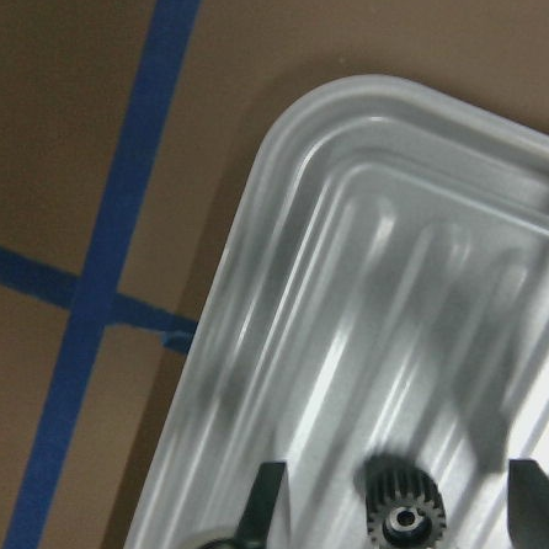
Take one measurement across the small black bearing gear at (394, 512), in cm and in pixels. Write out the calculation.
Real size ≈ 2.0 cm
Endpoints: (367, 514), (444, 509)
Size in the image = √((444 - 367)² + (514 - 509)²) = 77 px
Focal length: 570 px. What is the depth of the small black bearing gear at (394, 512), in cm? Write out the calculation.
Distance = focal length × real size / size in the image = 570 × 2.0 / 77 = 14.8 cm
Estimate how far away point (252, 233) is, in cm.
13.6
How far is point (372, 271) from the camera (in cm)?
14.5
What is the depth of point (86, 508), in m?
0.165
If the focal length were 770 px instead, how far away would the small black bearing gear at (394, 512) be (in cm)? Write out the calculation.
Distance = focal length × real size / size in the image = 770 × 2.0 / 77 = 20.0 cm
